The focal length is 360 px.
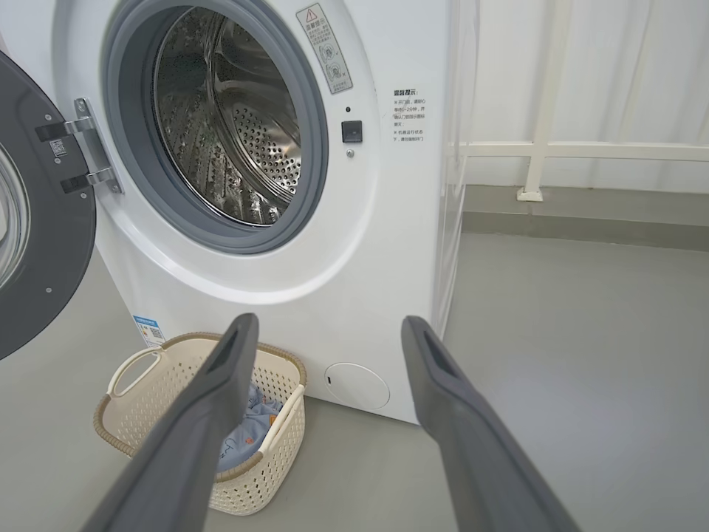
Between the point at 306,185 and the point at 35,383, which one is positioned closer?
the point at 306,185

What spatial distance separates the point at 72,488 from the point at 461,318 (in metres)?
0.752

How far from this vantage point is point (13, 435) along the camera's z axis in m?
0.586

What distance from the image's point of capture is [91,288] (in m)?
1.007

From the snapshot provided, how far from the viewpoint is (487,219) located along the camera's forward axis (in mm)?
1113

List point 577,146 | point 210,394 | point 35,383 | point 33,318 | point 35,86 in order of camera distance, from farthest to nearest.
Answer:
point 577,146, point 35,383, point 33,318, point 35,86, point 210,394

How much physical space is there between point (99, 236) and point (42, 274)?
5.30 inches

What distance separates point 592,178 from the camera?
117.1 centimetres

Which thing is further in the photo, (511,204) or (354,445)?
(511,204)

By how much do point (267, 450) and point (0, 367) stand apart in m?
0.775

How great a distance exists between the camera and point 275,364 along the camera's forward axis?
565 millimetres

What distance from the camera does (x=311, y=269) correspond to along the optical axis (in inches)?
18.82

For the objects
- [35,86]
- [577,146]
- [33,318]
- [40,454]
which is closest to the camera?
[35,86]

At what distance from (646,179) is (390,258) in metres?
1.105

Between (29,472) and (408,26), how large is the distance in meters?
0.808

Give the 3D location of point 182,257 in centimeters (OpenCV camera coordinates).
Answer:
(-27.0, -1.3, 55.2)

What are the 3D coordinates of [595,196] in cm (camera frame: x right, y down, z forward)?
(70.7, -20.6, 114.2)

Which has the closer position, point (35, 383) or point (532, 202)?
point (35, 383)

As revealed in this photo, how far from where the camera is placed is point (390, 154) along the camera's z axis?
0.354 m

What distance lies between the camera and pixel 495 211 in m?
1.103

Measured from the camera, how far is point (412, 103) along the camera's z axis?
1.064ft

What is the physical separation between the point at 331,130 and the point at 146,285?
43.4 cm

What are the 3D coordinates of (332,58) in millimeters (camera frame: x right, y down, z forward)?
(-21, -194, 338)
